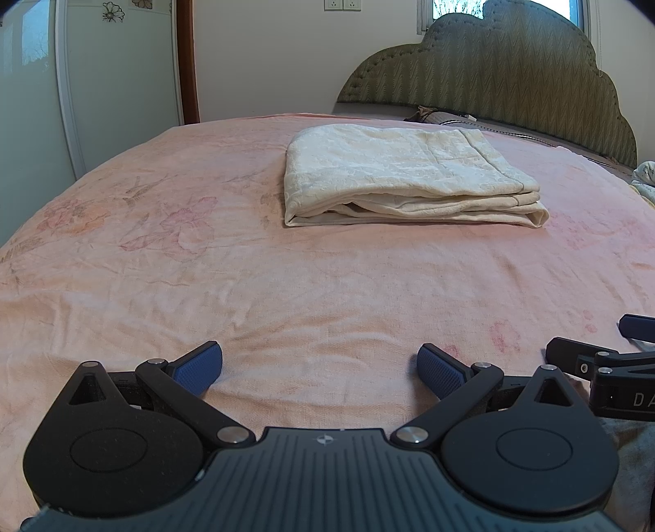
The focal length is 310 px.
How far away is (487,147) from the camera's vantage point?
1.073 feet

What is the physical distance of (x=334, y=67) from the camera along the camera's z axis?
1253 millimetres

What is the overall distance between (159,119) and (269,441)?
1505mm

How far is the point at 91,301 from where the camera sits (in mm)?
155

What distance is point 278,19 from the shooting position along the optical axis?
110.5 cm

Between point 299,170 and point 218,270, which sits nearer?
point 218,270

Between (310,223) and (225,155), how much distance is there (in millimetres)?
229

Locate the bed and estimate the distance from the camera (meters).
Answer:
[286, 286], 0.175 meters

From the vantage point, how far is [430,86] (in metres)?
1.257

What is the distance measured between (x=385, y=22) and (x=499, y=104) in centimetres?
73.4

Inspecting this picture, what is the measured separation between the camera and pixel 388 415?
0.114 metres

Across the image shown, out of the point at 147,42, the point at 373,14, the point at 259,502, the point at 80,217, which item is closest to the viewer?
the point at 259,502

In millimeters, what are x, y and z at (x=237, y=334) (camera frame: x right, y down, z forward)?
(-43, 30, 146)

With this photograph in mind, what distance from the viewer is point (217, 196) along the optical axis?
27.2 centimetres

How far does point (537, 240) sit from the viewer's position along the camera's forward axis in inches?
9.07

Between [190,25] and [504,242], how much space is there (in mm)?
1733

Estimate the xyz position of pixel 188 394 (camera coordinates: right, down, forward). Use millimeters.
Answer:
(-39, 34, 77)

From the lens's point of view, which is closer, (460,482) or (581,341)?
(460,482)
